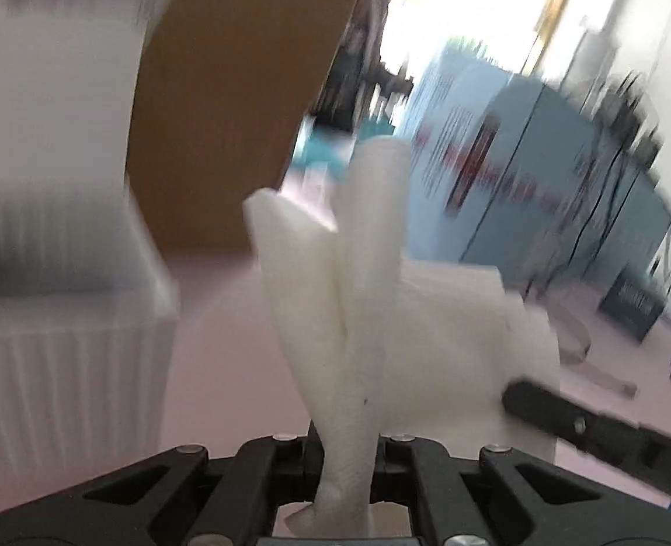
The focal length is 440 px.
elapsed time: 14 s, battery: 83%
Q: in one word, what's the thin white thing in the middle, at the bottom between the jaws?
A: tissue
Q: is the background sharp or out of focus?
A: the background is blurry and out of focus.
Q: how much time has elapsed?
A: 14 s
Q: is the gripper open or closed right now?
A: closed on something
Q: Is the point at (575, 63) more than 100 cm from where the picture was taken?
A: Yep.
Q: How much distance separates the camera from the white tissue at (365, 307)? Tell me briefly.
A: 10 cm.
